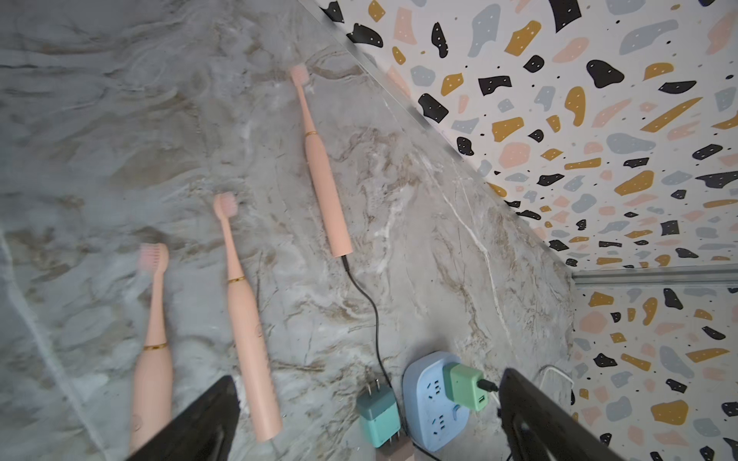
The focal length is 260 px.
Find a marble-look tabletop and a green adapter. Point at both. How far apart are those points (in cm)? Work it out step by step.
Marble-look tabletop: at (119, 118), depth ≈ 21.5 cm
Green adapter: at (464, 385), depth ≈ 31.7 cm
Gap in the image plane ≈ 41.9 cm
Depth gap = 31.7 - 21.5 = 10.2 cm
Total distance = √(gap in the image plane² + depth gap²) = √(41.9² + 10.2²) = 43.1 cm
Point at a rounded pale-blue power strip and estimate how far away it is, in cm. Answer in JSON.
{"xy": [429, 402], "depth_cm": 32.7}
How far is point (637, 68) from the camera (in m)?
0.317
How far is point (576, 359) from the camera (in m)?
0.689
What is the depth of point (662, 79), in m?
0.319
